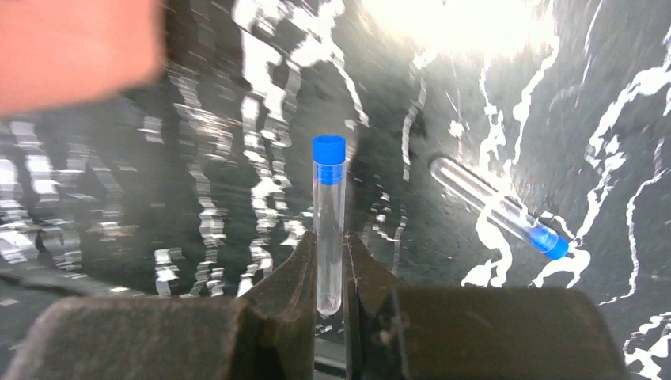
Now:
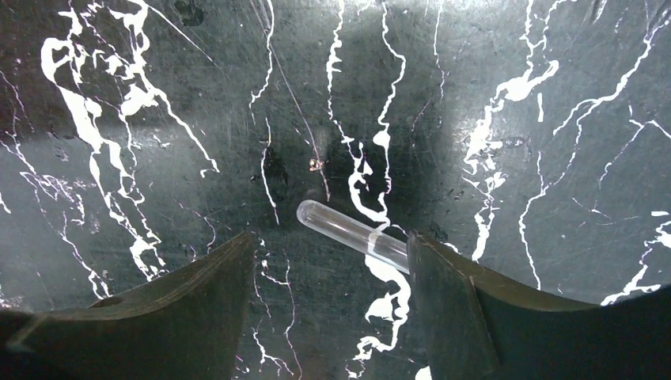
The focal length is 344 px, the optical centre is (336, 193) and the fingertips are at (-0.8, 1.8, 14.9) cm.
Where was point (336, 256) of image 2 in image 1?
[450, 218]
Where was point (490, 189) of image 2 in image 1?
[608, 170]
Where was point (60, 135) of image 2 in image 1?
[227, 74]
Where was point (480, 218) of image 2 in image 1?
[593, 196]
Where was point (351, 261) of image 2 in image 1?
[463, 225]
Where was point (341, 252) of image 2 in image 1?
[456, 215]
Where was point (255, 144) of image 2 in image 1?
[406, 103]
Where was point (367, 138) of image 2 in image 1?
[508, 108]
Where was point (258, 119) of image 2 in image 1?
[415, 81]
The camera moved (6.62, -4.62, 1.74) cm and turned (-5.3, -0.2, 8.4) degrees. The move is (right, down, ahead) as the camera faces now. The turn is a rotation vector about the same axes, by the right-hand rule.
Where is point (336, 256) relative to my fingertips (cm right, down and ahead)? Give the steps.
In image 1: (450, 218)
Lens distortion: small
Without the rotation = (450, 218) rotated by (5.3, 0.2, -8.4) degrees = (451, 169)
Parallax in x = 451 − 336 = 115 px
Pixels from centre = 451 − 336 = 115 px
Depth = (focal length × move right − pixels from centre × move ahead) / parallax = (344 × 6.62 − 115 × 1.74) / 115 = (2277.28 − 200.1) / 115 = 2077.18 / 115 = 18.1 cm
Right of the camera = (x − centre x) × depth / focal length = (336 − 336) × 18.1 / 344 = 0.0 cm
Down from the camera = (y − centre y) × depth / focal length = (256 − 193) × 18.1 / 344 = 3.3 cm
From the fingertips = (right, down, depth) − fingertips = (0.0, 3.3, 18.1) − (-0.8, 1.8, 14.9) = (0.8, 1.5, 3.2) cm
Is that point where the fingertips would close? no
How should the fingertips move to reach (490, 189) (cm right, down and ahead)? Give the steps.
In image 1: (608, 170)
Lens distortion: small
Without the rotation = (608, 170) rotated by (5.3, 0.2, -8.4) degrees = (606, 97)
Parallax in x = 606 − 490 = 116 px
Pixels from centre = 606 − 336 = 270 px
Depth = (focal length × move right − pixels from centre × move ahead) / parallax = (344 × 6.62 − 270 × 1.74) / 116 = (2277.28 − 469.8) / 116 = 1807.48 / 116 = 15.6 cm
Right of the camera = (x − centre x) × depth / focal length = (490 − 336) × 15.6 / 344 = 7.0 cm
Down from the camera = (y − centre y) × depth / focal length = (189 − 193) × 15.6 / 344 = -0.2 cm
From the fingertips = (right, down, depth) − fingertips = (7.0, -0.2, 15.6) − (-0.8, 1.8, 14.9) = (7.8, -2.0, 0.7) cm
Is that point where the fingertips would close? no
